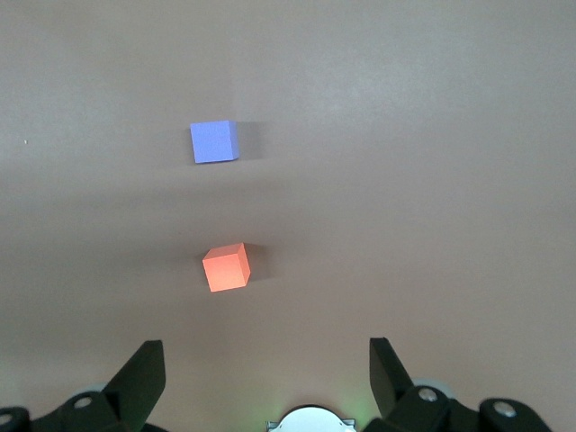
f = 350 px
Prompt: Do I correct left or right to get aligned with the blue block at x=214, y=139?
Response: left

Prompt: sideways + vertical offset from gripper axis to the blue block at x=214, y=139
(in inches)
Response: left: 4.0 in, up: 5.3 in

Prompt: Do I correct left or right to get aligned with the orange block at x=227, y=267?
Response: left

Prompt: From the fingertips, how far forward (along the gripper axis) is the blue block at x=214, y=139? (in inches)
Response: approx. 15.2 in

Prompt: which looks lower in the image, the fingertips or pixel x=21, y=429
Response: pixel x=21, y=429

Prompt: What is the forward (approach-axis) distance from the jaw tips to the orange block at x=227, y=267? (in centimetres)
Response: approx. 41.9 cm

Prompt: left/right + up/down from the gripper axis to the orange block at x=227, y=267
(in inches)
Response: left: 3.6 in, down: 2.9 in

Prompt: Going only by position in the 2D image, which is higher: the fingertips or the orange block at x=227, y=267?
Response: the orange block at x=227, y=267

